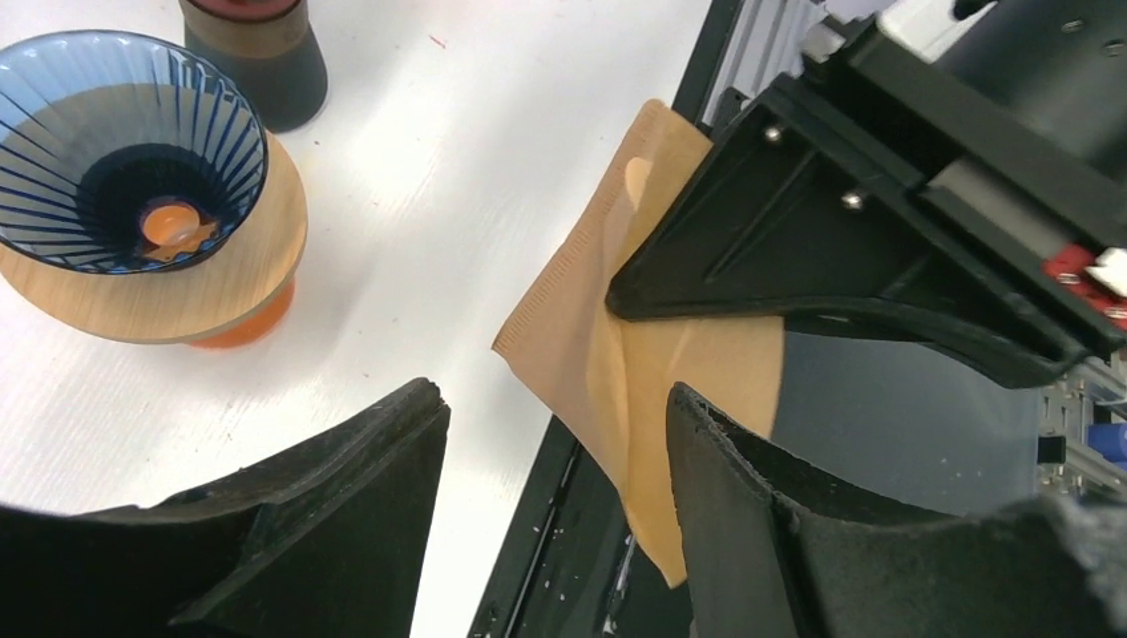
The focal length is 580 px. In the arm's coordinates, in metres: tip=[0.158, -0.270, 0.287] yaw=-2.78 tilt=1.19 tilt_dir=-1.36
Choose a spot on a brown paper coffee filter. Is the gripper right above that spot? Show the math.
Brown paper coffee filter: at (600, 366)
Spot straight below the gripper: (427, 449)
Offset right in the picture ≈ 0.023 m
Offset up in the picture ≈ 0.013 m
Picture right, in the arm's axes = (cos(yaw), sin(yaw)) = (cos(-2.78), sin(-2.78)) = (-0.935, -0.354)
Picture up, in the arm's axes = (-sin(yaw), cos(yaw)) = (0.354, -0.935)
Move = offset right × picture right + offset up × picture up = 0.023 × (-0.935, -0.354) + 0.013 × (0.354, -0.935) = (-0.017, -0.020) m
Goal = tip + move = (0.158, -0.270) + (-0.017, -0.020) = (0.141, -0.290) m
Distance to move = √((-0.017)² + (-0.020)²) = 0.026 m
Lined up (within 0.02 m)? 0.026 ≥ 0.02, so no
